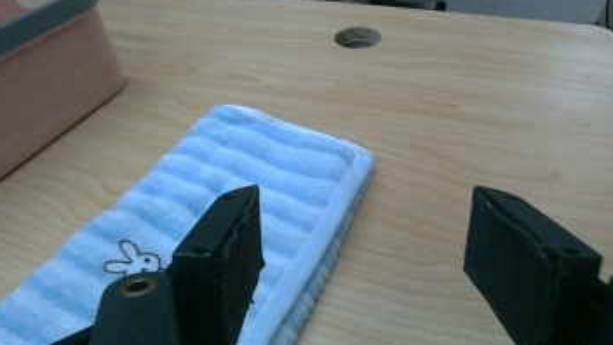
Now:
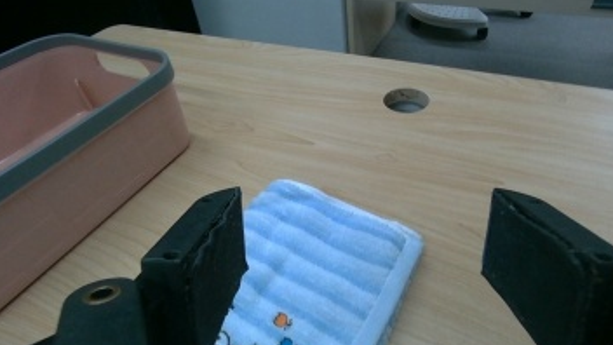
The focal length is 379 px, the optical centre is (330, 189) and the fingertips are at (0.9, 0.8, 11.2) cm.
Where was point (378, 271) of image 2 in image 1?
[325, 184]
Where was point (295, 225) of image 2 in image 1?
[236, 148]
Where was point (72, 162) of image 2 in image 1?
out of view
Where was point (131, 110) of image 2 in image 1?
[45, 33]
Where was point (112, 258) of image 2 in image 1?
[33, 200]
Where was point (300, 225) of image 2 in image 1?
[242, 148]
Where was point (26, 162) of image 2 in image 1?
out of view
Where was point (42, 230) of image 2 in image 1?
out of view
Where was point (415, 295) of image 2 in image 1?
[367, 211]
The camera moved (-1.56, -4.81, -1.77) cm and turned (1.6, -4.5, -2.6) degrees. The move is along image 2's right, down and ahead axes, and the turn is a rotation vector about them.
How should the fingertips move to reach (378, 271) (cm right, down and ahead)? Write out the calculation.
Same point in image 1: (325, 184)
Lens distortion: small
Corrected for the turn = (325, 184) rotated by (-1.6, 4.5, 2.6) degrees = (355, 195)
Parallax in y = 195 - 271 = -76 px
Pixels from centre = 195 - 189 = 6 px
Depth = (focal length · move down - pixels from centre · move ahead) / parallax = (379 · (-4.81) - 6 · (-1.77)) / (-76) = (-1822.99 - (-10.62)) / (-76) = -1812.37 / (-76) = 23.8 cm
Right of the camera = (x - centre x) · depth / focal length = (378 - 330) · 23.8 / 379 = 3.0 cm
Down from the camera = (y - centre y) · depth / focal length = (271 - 189) · 23.8 / 379 = 5.1 cm
From the fingertips = (right, down, depth) - fingertips = (3.0, 5.1, 23.8) - (0.9, 0.8, 11.2) = (2.1, 4.3, 12.6) cm
If I closed now, would that point be between the fingertips? no
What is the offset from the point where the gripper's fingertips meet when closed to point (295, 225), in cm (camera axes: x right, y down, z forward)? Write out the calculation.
Same point in image 1: (236, 148)
Lens distortion: small
Corrected for the turn = (236, 148) rotated by (-1.6, 4.5, 2.6) degrees = (269, 156)
Parallax in y = 156 - 225 = -69 px
Pixels from centre = 156 - 189 = -33 px
Depth = (focal length · move down - pixels from centre · move ahead) / parallax = (379 · (-4.81) - (-33) · (-1.77)) / (-69) = (-1822.99 - 58.41) / (-69) = -1881.4 / (-69) = 27.3 cm
Right of the camera = (x - centre x) · depth / focal length = (295 - 330) · 27.3 / 379 = -2.5 cm
Down from the camera = (y - centre y) · depth / focal length = (225 - 189) · 27.3 / 379 = 2.6 cm
From the fingertips = (right, down, depth) - fingertips = (-2.5, 2.6, 27.3) - (0.9, 0.8, 11.2) = (-3.4, 1.8, 16.1) cm
If I closed now, would that point be between the fingertips? no
